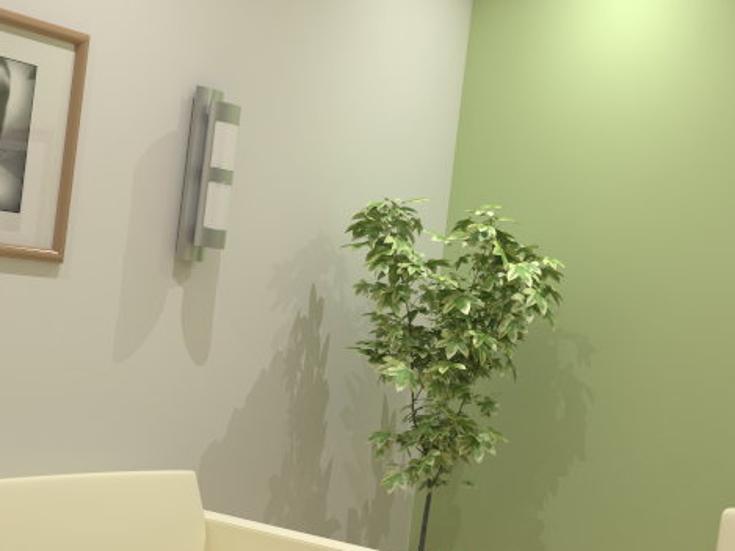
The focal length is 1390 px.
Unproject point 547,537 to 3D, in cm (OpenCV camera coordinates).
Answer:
(73, 107, 559)

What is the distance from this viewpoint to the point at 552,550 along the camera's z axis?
5578mm

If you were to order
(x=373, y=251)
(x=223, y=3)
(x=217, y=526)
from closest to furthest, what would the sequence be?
(x=217, y=526), (x=223, y=3), (x=373, y=251)

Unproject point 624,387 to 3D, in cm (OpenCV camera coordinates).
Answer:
(102, 45, 545)

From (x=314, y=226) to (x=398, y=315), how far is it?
0.49m

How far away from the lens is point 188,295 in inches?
188

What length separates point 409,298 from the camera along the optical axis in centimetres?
513

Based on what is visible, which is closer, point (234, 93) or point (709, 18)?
point (234, 93)

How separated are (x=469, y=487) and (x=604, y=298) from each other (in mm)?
1005

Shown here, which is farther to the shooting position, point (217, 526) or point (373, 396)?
point (373, 396)

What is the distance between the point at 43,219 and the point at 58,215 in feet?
0.17

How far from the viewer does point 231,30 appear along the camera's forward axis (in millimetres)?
4832

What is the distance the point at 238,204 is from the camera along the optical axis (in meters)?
4.94

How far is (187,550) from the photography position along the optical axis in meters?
4.28

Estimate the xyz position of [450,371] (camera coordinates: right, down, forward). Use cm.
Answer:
(31, 36, 515)

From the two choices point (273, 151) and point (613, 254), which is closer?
point (273, 151)

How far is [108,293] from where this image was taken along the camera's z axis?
449cm

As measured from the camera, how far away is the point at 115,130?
4452mm

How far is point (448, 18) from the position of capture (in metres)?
5.89

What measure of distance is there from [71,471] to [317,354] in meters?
1.23

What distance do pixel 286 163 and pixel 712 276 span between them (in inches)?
66.1

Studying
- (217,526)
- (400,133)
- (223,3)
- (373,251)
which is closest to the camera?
(217,526)

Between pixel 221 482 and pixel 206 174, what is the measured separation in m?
1.12
